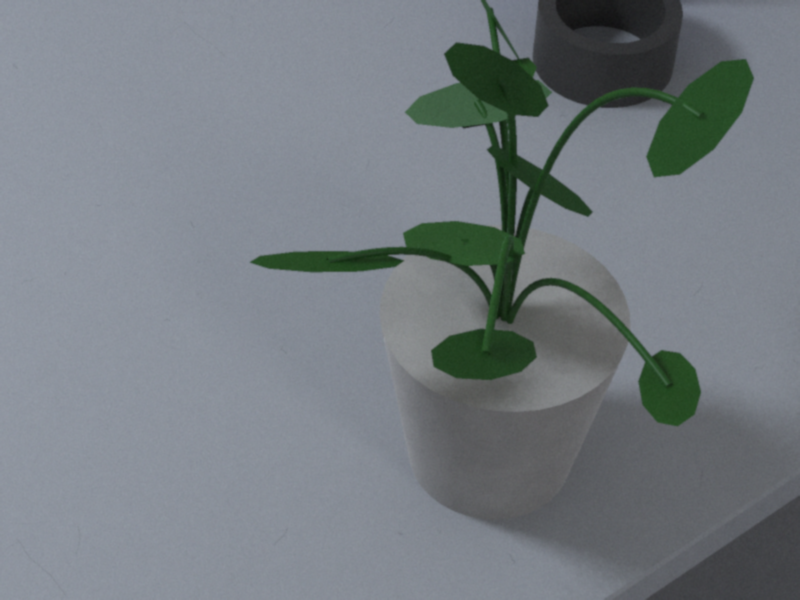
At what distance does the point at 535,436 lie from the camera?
1.015m

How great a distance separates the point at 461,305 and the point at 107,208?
313mm

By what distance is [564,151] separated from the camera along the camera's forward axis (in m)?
1.300

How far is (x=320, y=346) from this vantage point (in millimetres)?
1175

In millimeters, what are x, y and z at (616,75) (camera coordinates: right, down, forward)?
(147, -152, 1309)

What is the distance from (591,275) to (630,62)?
291 millimetres

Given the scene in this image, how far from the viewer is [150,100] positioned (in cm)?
132.0

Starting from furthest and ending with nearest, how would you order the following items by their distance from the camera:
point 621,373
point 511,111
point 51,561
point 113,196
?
point 113,196
point 621,373
point 51,561
point 511,111

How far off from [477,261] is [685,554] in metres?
0.235

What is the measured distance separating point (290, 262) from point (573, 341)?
6.73 inches

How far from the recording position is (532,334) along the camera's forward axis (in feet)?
3.364

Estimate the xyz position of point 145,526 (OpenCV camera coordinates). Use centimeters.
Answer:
(-14.3, 12.7, 108.1)

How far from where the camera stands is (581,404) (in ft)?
3.306

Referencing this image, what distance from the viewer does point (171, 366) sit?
3.807 feet

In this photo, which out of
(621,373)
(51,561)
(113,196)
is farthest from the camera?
(113,196)

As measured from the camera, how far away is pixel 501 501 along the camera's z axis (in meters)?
1.074

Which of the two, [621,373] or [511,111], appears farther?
[621,373]

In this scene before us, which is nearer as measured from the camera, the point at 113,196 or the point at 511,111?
the point at 511,111

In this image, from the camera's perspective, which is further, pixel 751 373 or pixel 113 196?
pixel 113 196

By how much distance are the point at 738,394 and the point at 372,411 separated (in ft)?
0.725

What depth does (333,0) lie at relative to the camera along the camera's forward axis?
1.400 m

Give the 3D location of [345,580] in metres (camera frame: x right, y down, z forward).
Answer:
(-0.030, 0.154, 1.061)

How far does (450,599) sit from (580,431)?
0.117 metres
